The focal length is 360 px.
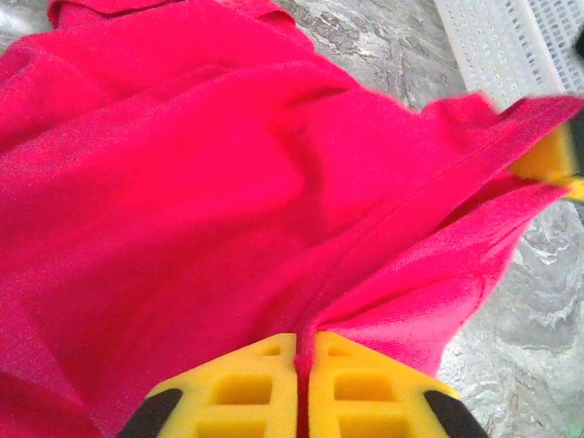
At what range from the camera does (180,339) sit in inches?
6.46

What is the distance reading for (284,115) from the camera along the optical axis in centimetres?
21.1

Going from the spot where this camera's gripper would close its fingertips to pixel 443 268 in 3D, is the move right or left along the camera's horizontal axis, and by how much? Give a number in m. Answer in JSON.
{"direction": "right", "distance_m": 0.061}

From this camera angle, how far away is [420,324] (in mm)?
136

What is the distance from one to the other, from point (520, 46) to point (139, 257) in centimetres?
66.7

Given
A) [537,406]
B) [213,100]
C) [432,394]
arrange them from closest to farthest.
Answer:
[432,394]
[213,100]
[537,406]

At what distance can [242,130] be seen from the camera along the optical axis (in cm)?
20.1

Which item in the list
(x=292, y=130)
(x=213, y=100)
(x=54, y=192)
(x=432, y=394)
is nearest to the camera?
(x=432, y=394)

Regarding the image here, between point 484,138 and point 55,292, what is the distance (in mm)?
231

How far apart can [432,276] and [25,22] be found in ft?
0.85

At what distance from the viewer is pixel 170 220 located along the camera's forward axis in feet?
0.58

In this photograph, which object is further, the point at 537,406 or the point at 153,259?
the point at 537,406

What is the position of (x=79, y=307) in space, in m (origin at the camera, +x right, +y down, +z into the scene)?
(-0.095, 0.039, 0.155)

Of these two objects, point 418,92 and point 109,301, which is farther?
point 418,92

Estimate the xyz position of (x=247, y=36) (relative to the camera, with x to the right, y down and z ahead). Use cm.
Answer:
(-3.1, -11.8, 22.8)

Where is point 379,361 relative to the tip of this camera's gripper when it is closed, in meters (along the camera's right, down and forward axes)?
(0.016, -0.006, -0.019)

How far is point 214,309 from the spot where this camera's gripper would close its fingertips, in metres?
0.09

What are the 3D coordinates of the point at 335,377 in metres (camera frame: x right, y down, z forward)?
(0.008, 0.031, 0.069)

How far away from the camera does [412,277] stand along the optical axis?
0.14 m

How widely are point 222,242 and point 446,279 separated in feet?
0.36

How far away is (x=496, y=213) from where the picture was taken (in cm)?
17.0

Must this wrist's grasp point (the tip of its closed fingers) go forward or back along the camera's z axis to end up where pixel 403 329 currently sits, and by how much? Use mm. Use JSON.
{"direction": "forward", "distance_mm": 38}

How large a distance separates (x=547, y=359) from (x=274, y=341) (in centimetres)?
43.8

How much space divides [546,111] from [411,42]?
270 millimetres

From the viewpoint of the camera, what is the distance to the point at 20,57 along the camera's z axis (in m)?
0.18

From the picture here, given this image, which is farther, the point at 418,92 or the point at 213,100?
the point at 418,92

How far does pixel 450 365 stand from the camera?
309 millimetres
